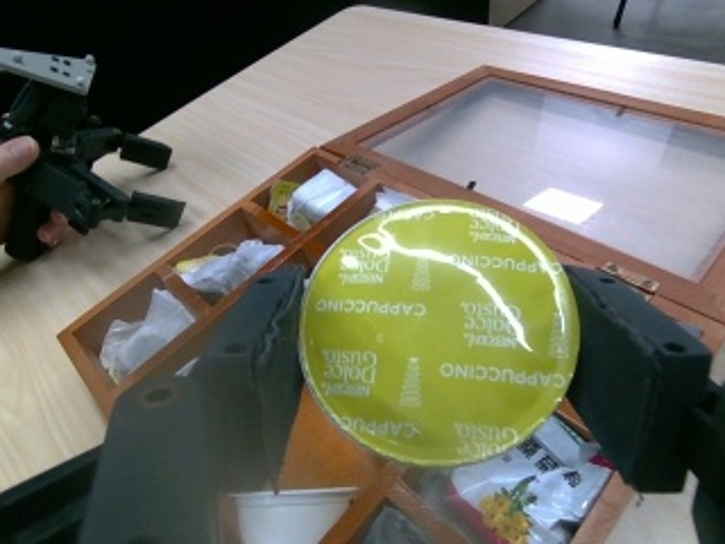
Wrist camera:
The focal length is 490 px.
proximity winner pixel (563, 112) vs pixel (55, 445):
pixel (55, 445)
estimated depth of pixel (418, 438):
8.0cm
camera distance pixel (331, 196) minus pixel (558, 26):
-153.6cm
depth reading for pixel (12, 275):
41.6cm
